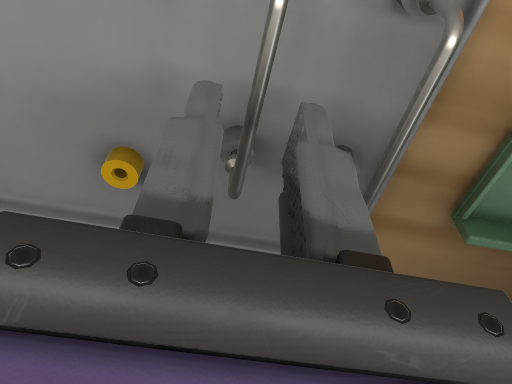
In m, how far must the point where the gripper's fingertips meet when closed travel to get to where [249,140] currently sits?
0.013

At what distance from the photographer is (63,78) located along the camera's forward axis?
8.23 inches

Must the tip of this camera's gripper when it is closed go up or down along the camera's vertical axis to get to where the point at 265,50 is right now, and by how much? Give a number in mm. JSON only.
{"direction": "up", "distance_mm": 24}

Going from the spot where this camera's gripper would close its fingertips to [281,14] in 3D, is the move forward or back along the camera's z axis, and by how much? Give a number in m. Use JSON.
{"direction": "back", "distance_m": 0.020}

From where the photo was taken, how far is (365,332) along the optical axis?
62mm

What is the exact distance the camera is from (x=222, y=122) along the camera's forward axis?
22.5cm

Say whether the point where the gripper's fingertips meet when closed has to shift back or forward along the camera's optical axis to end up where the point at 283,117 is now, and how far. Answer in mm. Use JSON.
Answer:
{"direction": "forward", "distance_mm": 71}

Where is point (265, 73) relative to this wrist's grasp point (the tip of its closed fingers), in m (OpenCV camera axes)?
(0.004, -0.018, -0.007)

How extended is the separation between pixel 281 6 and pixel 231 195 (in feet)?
0.284

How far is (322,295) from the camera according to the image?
6.6 cm

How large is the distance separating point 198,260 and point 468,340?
0.047 meters

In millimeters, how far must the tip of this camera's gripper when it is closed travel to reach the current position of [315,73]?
72

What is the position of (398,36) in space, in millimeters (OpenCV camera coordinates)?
(71, -77, 192)

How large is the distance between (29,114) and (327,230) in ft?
0.670

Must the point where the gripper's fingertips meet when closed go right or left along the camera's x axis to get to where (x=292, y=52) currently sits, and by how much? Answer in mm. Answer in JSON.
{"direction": "right", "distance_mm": 19}

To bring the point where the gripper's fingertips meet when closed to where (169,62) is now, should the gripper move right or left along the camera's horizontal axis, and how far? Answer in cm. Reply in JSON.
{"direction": "left", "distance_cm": 4.5}

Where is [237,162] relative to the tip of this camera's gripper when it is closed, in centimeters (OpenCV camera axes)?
(-0.8, 1.3, 2.0)

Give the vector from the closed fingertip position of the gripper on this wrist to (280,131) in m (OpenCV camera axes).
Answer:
(0.015, -0.009, 0.077)

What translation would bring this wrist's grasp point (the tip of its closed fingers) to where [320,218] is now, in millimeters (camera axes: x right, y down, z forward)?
(17, 33, -55)

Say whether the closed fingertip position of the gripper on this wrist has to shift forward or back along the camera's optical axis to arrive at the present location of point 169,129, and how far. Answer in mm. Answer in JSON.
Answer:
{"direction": "back", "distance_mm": 41}
